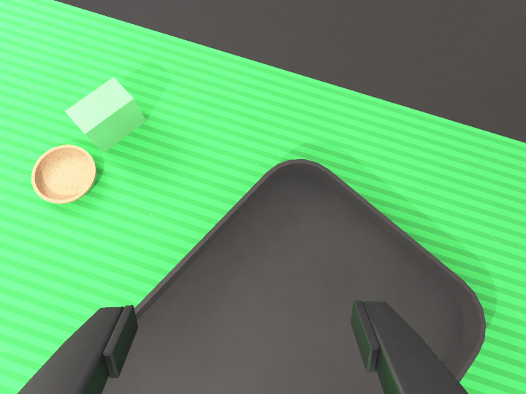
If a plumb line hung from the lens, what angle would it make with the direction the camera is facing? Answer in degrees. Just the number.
17
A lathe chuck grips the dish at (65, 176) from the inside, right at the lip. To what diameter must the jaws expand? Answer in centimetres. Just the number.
5.2
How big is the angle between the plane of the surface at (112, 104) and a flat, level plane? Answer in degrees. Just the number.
0
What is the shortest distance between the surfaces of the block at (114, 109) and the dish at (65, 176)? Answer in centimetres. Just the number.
1.0
